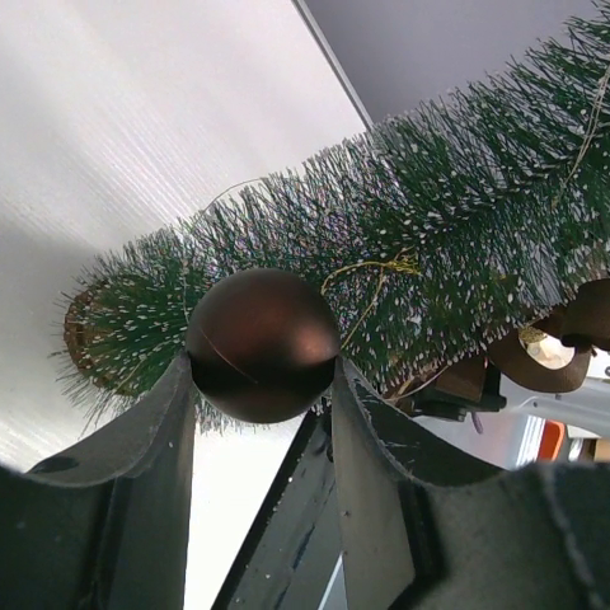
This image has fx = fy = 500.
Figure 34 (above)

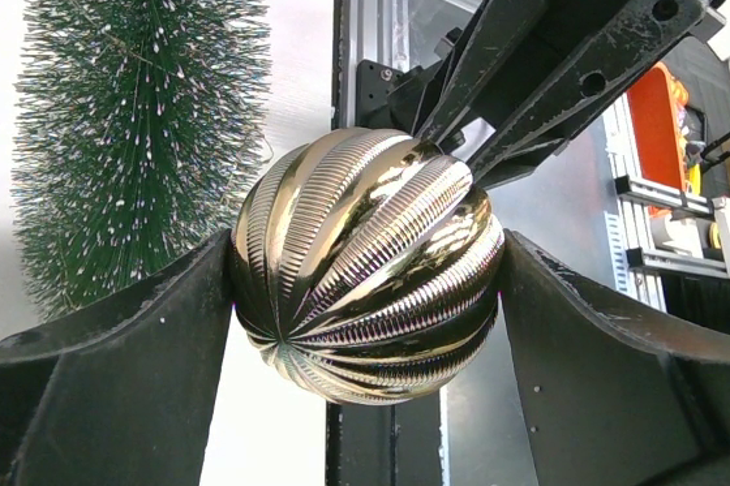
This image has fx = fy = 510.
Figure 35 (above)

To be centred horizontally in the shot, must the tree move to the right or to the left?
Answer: right
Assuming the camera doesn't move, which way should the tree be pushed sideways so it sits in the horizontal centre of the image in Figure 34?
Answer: left
